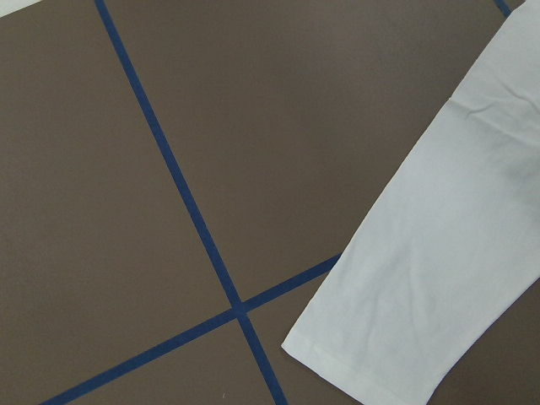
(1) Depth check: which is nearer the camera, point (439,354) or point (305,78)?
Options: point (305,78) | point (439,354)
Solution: point (439,354)
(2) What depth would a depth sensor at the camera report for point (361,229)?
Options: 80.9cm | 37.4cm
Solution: 37.4cm
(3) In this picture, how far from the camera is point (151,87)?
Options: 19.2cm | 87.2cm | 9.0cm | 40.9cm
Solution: 40.9cm
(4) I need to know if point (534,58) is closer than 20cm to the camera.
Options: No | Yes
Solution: No
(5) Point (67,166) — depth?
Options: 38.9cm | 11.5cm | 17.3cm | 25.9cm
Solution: 38.9cm
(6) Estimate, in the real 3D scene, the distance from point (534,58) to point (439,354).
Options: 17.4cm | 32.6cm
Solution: 32.6cm
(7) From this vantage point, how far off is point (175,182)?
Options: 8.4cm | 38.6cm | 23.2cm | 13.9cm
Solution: 38.6cm
